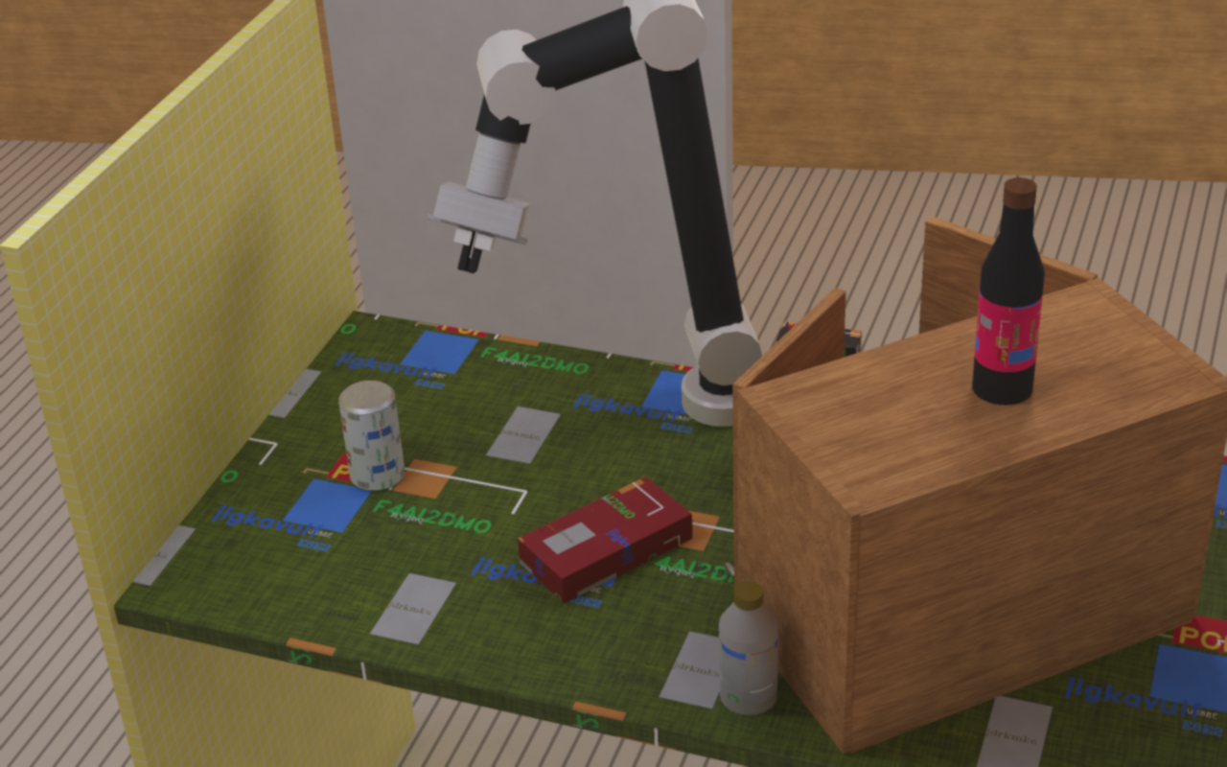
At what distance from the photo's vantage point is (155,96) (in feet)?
15.593

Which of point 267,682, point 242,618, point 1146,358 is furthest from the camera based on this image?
point 267,682

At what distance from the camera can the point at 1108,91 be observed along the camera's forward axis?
172.92 inches

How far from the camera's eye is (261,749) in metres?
2.655

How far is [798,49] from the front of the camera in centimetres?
444.0

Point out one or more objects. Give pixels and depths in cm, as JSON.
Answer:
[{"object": "bottle", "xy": [1009, 303], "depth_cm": 188.3}]

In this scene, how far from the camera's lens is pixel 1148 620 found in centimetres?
210.2

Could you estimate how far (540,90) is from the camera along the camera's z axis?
7.355ft

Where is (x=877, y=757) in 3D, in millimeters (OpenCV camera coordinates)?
(266, 376, 1994)

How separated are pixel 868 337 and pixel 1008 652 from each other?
2.048 m

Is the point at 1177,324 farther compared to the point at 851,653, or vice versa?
the point at 1177,324

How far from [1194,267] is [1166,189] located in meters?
0.331

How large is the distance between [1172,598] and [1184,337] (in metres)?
1.997

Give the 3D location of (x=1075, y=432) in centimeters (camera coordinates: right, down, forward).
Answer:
(44.5, 4.8, 191.1)

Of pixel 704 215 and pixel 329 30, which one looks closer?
pixel 704 215

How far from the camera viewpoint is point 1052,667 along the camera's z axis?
2.072 m

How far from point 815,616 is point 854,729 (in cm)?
12.2

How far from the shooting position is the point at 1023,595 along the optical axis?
198.7cm
